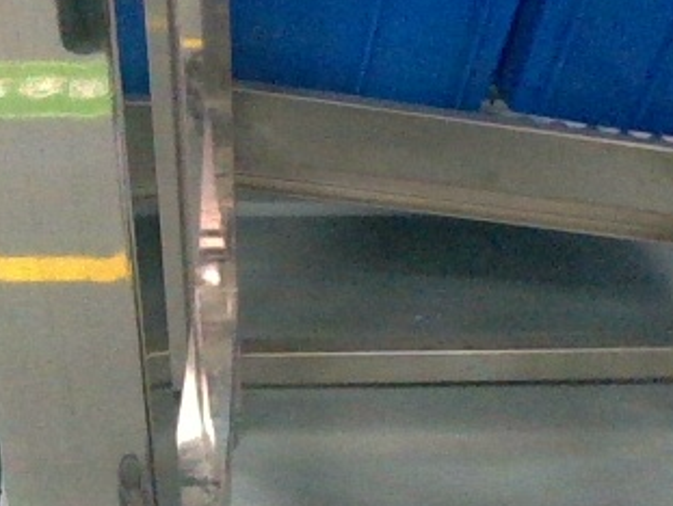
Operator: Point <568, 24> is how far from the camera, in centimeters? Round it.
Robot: 84 centimeters
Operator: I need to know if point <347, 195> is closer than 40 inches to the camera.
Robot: yes
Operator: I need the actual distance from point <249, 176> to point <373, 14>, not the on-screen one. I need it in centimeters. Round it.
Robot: 20 centimeters
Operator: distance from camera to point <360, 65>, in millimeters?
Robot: 841 millimeters
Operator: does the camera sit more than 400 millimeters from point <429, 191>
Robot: yes
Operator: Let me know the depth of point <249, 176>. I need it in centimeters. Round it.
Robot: 86 centimeters
